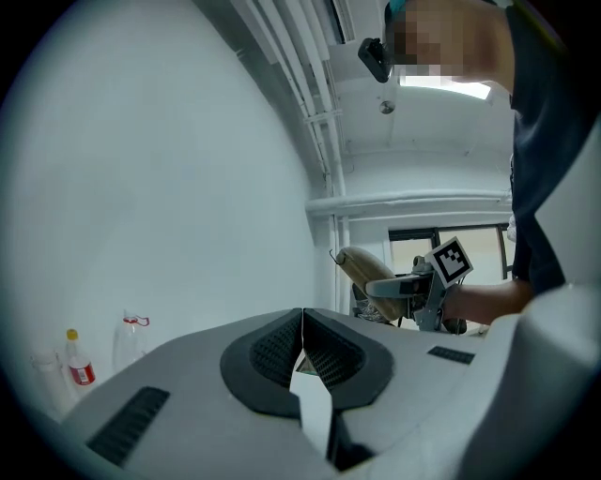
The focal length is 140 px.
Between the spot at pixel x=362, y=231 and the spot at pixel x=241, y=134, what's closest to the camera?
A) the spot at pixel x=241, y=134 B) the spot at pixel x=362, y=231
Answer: A)
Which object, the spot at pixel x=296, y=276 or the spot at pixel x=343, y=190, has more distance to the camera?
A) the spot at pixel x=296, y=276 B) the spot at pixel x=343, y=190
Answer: B)
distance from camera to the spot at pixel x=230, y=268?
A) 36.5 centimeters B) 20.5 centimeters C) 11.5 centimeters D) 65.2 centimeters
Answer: D)
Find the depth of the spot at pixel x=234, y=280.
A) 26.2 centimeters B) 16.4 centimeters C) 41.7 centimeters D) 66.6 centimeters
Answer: D)
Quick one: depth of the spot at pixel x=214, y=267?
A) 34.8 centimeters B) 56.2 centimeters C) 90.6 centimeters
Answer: B)
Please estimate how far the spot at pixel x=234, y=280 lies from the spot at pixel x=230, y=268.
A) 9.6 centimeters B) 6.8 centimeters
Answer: B)
